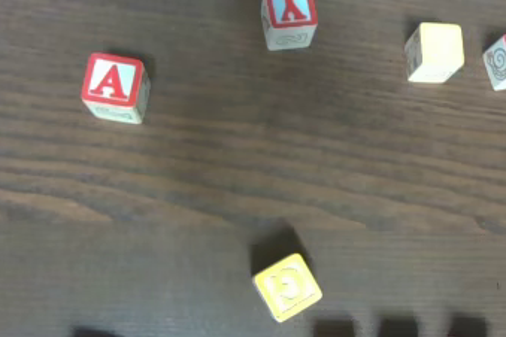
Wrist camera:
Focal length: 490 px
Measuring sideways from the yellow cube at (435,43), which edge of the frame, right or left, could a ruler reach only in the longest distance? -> Left
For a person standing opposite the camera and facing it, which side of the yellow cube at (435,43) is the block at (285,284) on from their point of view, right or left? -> Right
